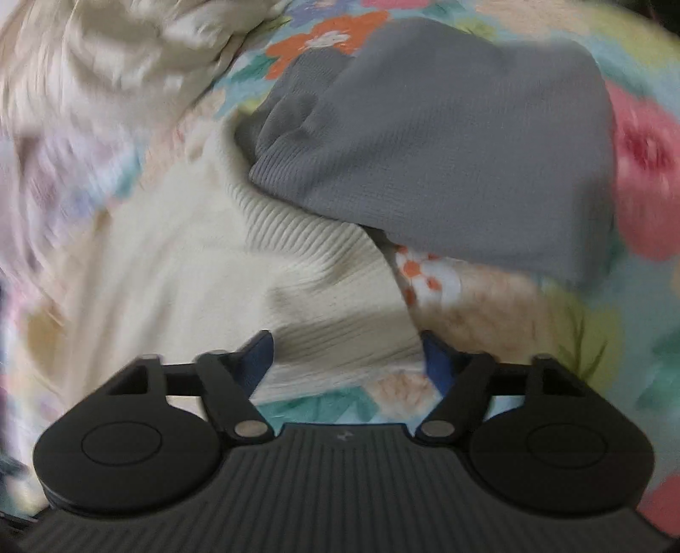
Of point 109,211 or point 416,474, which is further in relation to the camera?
point 109,211

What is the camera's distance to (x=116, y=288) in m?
0.285

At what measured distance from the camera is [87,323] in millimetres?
277

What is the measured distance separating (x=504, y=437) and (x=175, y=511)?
0.060 meters

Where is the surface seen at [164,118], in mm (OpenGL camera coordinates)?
(-233, 206, -319)

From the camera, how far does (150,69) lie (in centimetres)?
27.4

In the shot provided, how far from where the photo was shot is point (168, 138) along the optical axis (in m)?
0.337

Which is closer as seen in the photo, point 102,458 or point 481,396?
point 102,458

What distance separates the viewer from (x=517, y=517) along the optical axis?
0.107 feet

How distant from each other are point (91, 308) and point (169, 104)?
27.1cm

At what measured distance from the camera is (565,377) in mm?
71

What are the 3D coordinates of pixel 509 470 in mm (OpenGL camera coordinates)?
(28, -33, -42)

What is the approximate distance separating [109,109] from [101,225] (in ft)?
0.567

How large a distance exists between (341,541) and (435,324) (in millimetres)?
127

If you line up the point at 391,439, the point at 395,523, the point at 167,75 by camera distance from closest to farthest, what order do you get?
1. the point at 395,523
2. the point at 391,439
3. the point at 167,75

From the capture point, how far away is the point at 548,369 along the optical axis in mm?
76

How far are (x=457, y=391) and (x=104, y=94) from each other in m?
0.474

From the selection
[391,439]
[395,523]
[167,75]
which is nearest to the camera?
[395,523]

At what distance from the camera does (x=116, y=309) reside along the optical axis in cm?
27.3

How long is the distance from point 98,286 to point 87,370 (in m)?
0.107

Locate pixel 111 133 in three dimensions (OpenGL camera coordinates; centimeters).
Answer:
(-31.8, 19.7, -30.9)

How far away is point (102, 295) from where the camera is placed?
0.289 meters

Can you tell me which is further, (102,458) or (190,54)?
(190,54)
